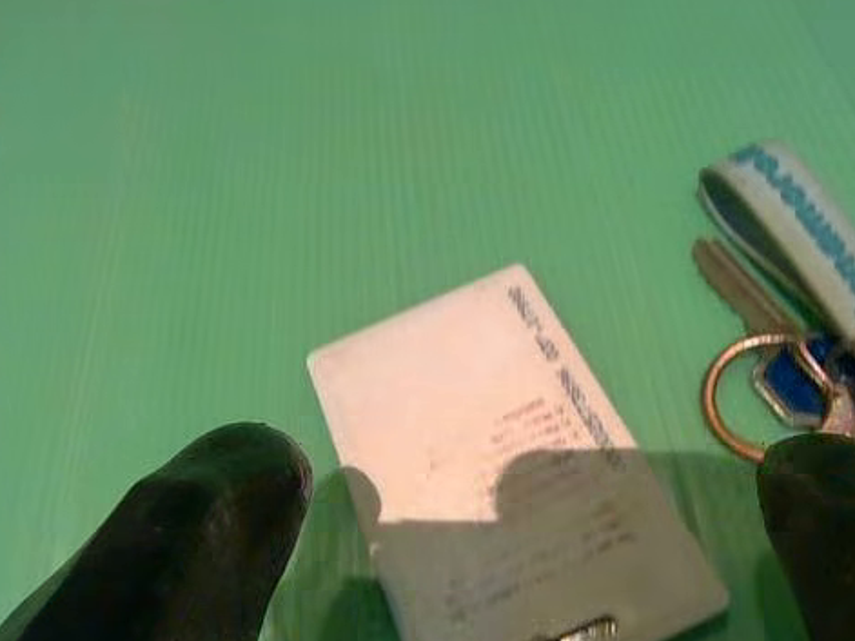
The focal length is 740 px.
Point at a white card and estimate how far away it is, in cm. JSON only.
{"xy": [516, 518], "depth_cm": 11.4}
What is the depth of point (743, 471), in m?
0.117
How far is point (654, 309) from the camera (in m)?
0.134
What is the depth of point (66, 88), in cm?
19.7
